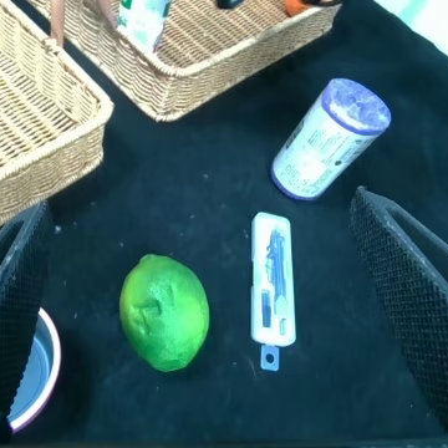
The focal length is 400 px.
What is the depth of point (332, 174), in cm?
39.4
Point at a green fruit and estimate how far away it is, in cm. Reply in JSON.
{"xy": [164, 306], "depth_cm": 27.4}
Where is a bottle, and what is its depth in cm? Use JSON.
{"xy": [346, 120], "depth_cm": 34.4}
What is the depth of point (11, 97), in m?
0.402
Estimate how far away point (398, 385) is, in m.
0.351
